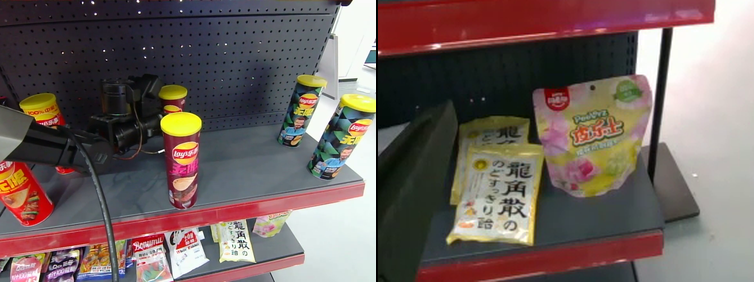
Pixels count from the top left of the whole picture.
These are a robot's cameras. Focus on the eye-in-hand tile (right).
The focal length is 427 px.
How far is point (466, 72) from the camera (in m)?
0.767
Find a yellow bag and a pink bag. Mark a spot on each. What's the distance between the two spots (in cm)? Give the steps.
Yellow bag: pixel (501, 195), depth ≈ 69.7 cm
Pink bag: pixel (592, 137), depth ≈ 64.5 cm
Gap in the image plane ≈ 17.7 cm
Depth gap = 69.7 − 64.5 = 5.2 cm
Distance = √(gap in the image plane² + depth gap²) = √(17.7² + 5.2²) = 18.4 cm
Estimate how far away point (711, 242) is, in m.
1.228
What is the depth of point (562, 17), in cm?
35.4
